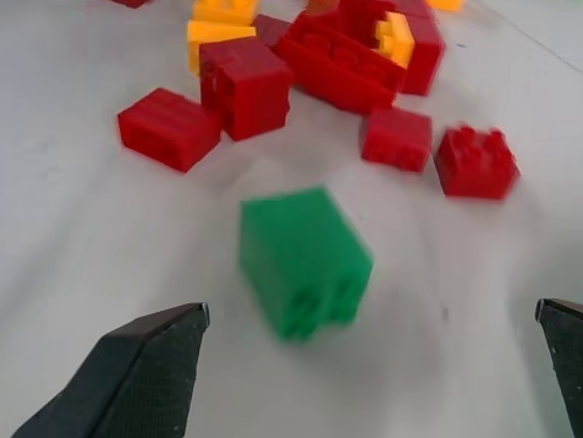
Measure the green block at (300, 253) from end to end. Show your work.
True span ≈ 4.7 cm
Opposite edges: (273, 196), (335, 323)
Apparent span = √((335 - 273)² + (323 - 196)²) = 141 px
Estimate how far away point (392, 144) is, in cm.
22.4
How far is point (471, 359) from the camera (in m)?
0.175
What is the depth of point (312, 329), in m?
0.160
